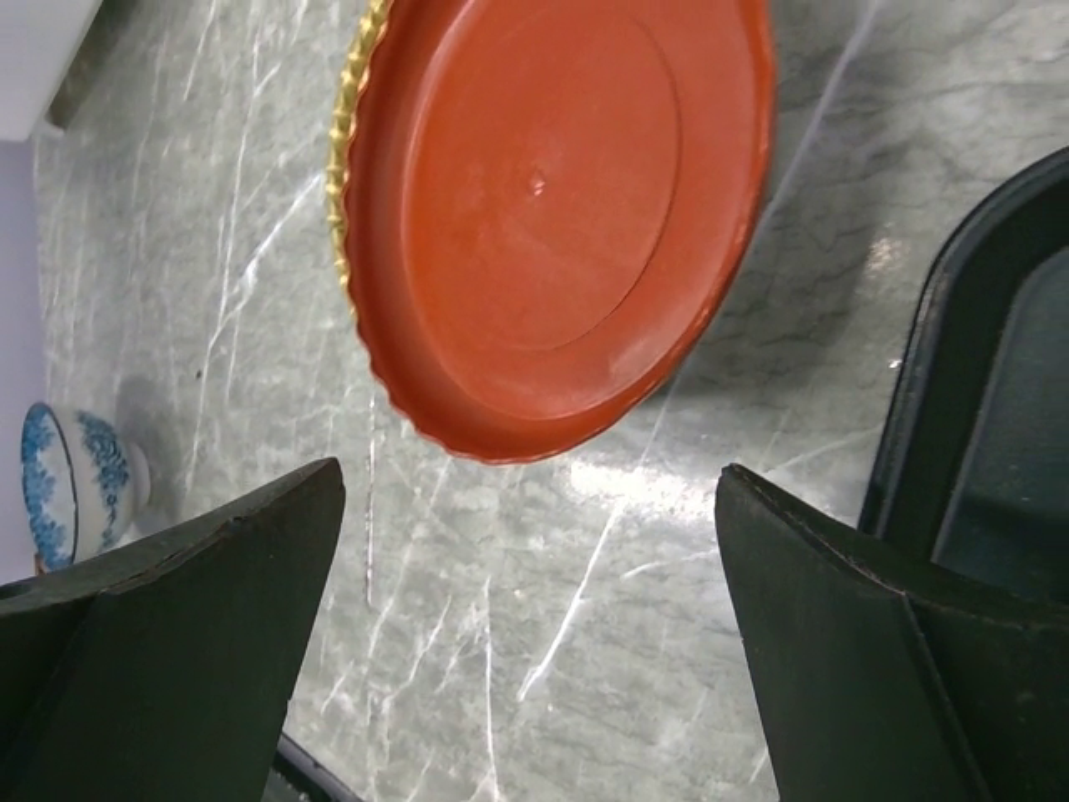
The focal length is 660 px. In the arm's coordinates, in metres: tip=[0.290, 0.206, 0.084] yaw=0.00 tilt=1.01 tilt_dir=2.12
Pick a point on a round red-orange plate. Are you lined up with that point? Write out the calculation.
Round red-orange plate: at (558, 157)
Spot straight below the gripper: (683, 443)
Offset right in the image ≈ -0.028 m
Offset up in the image ≈ 0.086 m
Image right, in the arm's axes = (cos(yaw), sin(yaw)) = (cos(0.00), sin(0.00)) = (1.000, 0.000)
Image up, in the arm's axes = (-sin(yaw), cos(yaw)) = (0.000, 1.000)
Move = offset right × image right + offset up × image up = -0.028 × (1.000, 0.000) + 0.086 × (0.000, 1.000) = (-0.028, 0.086) m
New position = tip + move = (0.290, 0.206) + (-0.028, 0.086) = (0.262, 0.292) m
Distance to move = √((-0.028)² + 0.086²) = 0.090 m
Lined up (within 0.02 m)? 0.090 ≥ 0.02, so no
